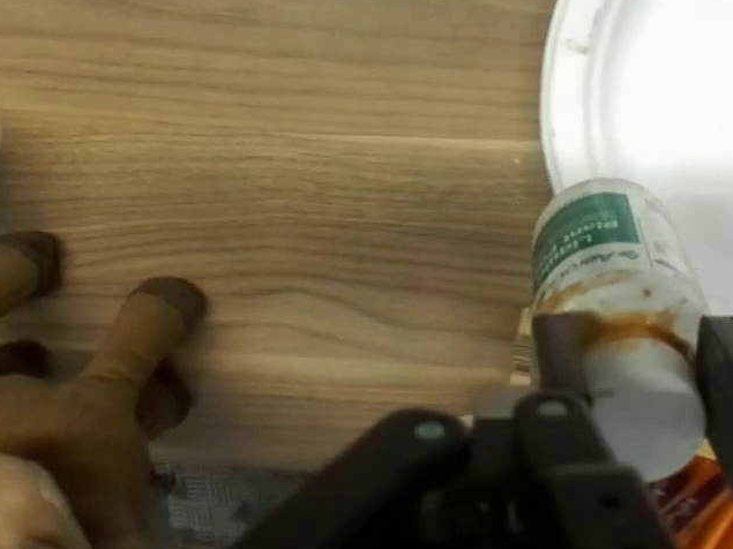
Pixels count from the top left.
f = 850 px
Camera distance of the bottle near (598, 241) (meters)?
0.192 m
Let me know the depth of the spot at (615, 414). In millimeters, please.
159 mm
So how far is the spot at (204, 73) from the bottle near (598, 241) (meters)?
0.215 m
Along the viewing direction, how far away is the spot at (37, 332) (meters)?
0.429 m
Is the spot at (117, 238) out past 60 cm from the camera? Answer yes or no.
no
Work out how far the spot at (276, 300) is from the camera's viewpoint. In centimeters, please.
39.1 cm
